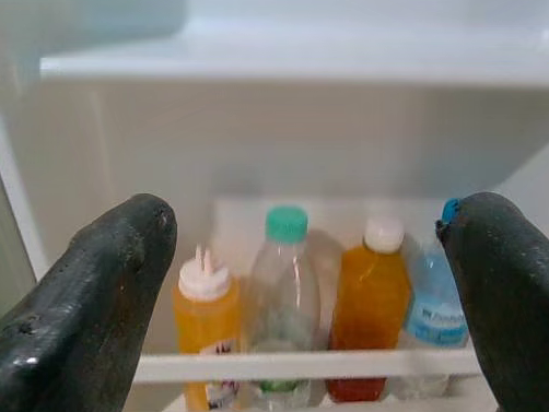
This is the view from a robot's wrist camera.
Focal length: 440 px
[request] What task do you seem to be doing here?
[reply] I seem to be reaching in to pick up or place a bottle on a fridge door shelf.
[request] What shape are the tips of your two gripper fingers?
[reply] Rounded and blunt
[request] Camera-to-orange bottle @ column 369, row 307 range (cm)?
[reply] 36
[request] From the camera, how far is the point at column 413, row 399 (cm)?
[reply] 39
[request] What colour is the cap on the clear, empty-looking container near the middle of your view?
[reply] Green
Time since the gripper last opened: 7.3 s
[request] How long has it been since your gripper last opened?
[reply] 7.3 s
[request] From the camera, how far is the yellow bottle @ column 205, row 330 (cm)?
[reply] 33
